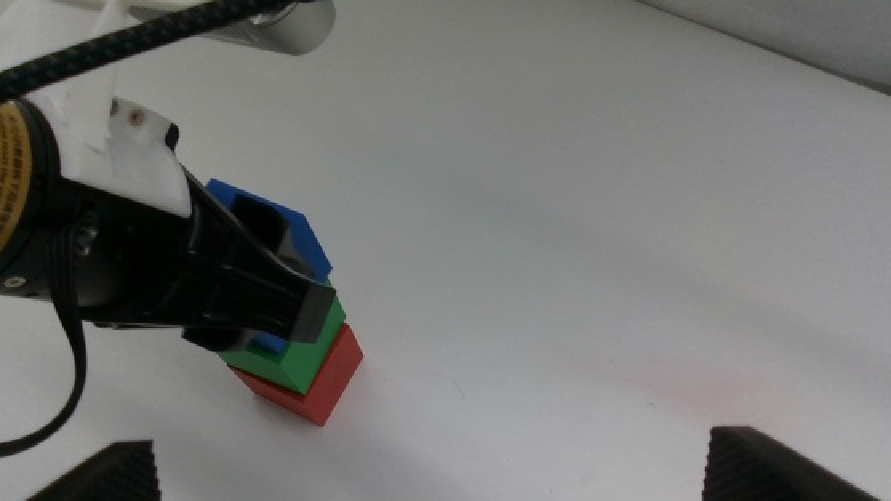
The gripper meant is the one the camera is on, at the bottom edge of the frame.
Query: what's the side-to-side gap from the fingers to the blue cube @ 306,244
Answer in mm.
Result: 54 millimeters to the left
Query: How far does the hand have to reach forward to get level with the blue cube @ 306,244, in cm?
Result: 20 centimeters
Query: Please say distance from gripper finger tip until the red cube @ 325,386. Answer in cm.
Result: 28 centimeters
